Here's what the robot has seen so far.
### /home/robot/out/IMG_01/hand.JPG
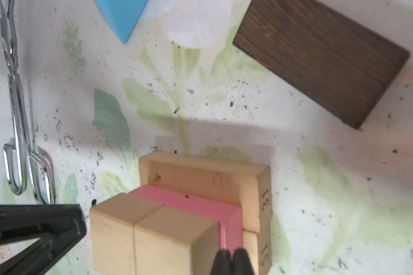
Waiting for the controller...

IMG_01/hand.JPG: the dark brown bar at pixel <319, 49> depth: 106 mm
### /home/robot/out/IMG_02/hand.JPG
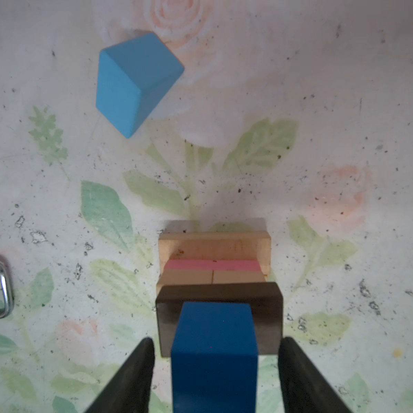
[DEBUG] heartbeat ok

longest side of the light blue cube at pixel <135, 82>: 55 mm
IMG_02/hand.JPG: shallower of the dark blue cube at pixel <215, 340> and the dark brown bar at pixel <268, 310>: the dark blue cube
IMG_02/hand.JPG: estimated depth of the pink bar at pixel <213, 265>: 144 mm
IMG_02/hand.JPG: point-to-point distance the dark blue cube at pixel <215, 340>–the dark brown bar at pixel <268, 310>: 34 mm
